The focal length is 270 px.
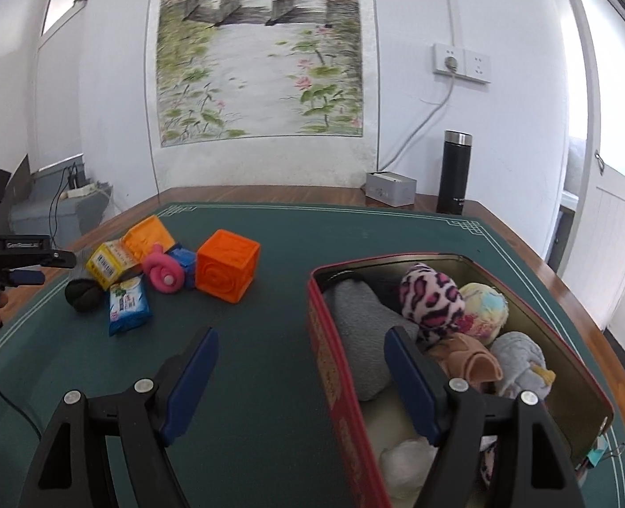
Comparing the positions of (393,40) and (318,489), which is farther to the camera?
(393,40)

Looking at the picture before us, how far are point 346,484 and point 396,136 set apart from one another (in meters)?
0.741

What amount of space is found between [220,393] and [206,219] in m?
0.403

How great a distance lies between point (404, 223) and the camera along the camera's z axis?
1.635ft

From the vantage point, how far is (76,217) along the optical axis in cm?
71.8

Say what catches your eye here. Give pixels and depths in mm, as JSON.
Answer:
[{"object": "blue packet", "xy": [128, 305], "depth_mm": 236}, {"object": "red tin", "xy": [337, 381], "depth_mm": 156}, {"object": "black flask", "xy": [454, 173], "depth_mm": 547}, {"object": "grey box", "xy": [390, 188], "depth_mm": 593}]

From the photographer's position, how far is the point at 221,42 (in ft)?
1.940

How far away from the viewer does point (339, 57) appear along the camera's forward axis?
23.08 inches

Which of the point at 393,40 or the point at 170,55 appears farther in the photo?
the point at 170,55

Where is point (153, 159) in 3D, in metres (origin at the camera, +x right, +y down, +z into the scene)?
(-0.547, -0.330, 0.783)

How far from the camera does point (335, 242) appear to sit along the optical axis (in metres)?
0.422

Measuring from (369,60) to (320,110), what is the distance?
0.201 metres

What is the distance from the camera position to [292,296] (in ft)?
0.982

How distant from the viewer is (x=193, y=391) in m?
0.077

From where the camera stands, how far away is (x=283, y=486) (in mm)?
121

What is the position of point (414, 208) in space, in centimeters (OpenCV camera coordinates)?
(23.7, -10.5, 59.4)

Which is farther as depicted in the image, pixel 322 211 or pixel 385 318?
pixel 322 211
